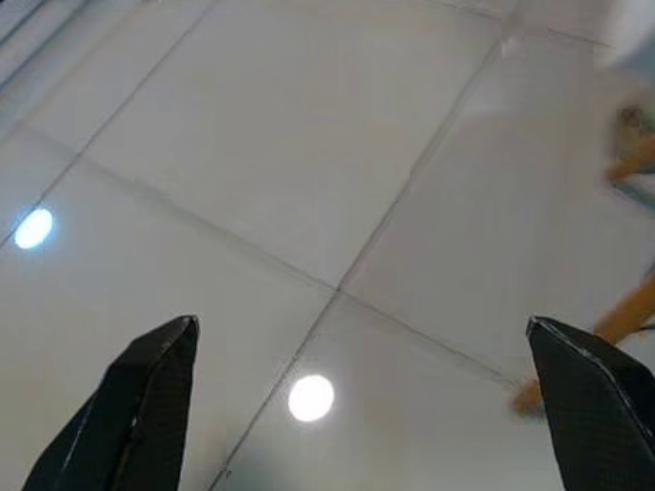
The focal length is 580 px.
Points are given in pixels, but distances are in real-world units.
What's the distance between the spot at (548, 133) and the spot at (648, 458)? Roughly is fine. 37 in
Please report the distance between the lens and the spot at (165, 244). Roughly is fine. 38 in
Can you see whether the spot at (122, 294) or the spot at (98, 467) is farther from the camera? the spot at (122, 294)
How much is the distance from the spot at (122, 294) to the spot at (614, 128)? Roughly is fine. 32 in
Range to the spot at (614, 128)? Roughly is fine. 36 in
